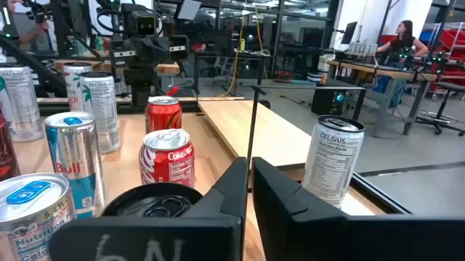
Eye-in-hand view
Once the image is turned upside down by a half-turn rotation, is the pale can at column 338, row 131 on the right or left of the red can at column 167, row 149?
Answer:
Left.
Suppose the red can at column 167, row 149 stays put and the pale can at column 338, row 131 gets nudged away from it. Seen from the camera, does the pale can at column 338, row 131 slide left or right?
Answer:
Right.
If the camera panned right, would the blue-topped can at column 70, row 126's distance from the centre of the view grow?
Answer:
Yes.
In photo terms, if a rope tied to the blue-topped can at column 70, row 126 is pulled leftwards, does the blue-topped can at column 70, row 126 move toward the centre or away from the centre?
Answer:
Away from the centre.
